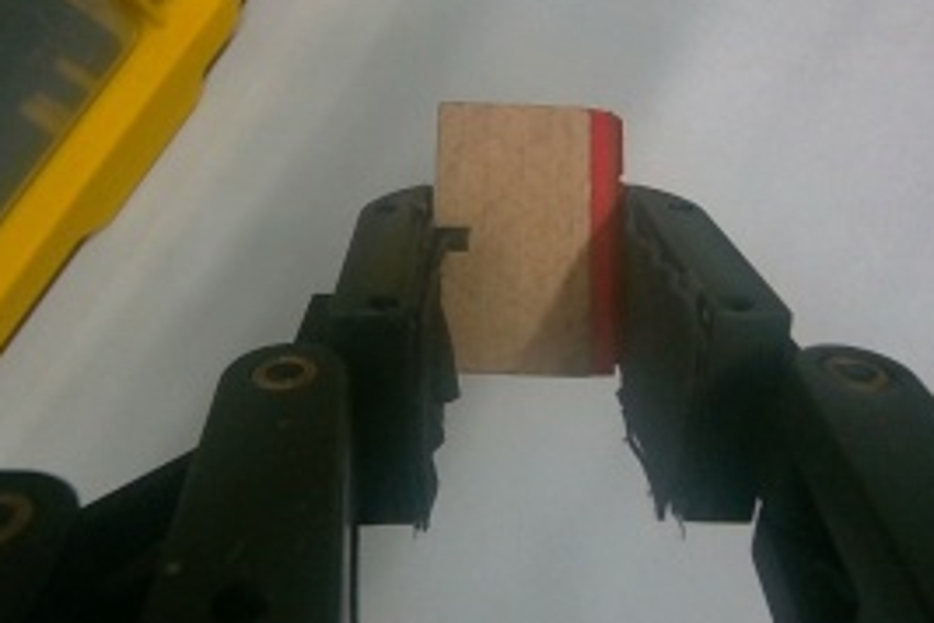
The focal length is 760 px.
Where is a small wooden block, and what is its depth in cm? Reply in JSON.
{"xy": [529, 155], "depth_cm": 8.9}
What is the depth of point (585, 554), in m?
0.21
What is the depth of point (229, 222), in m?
0.23
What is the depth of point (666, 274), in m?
0.08
